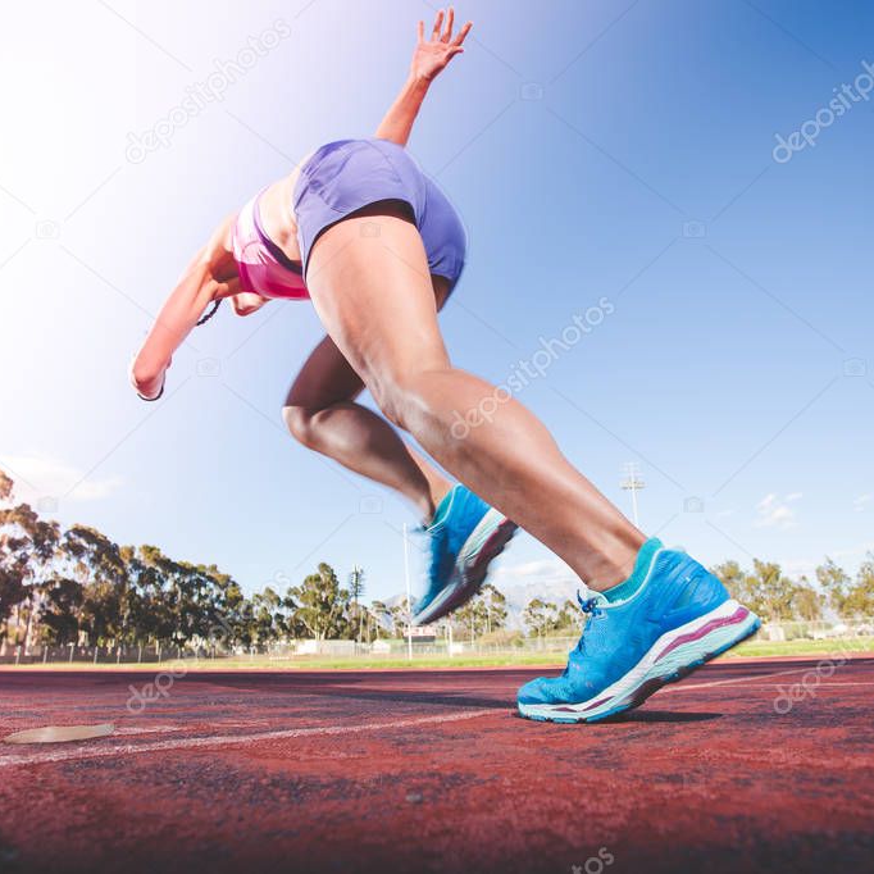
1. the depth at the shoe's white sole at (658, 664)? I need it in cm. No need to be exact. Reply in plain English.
The distance from the camera to the shoe's white sole at (658, 664) is 80cm.
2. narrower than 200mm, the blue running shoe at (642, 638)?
yep
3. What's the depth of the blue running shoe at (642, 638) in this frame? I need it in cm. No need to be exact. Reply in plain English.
In this image, the depth of the blue running shoe at (642, 638) is roughly 80cm.
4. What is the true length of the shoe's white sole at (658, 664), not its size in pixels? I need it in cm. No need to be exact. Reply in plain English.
The estimate for the length of the shoe's white sole at (658, 664) is 25cm.
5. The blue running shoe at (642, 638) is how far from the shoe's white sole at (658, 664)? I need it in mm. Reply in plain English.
The segment joining the shoe's white sole at (658, 664) and the blue running shoe at (642, 638) has a length of 31mm.
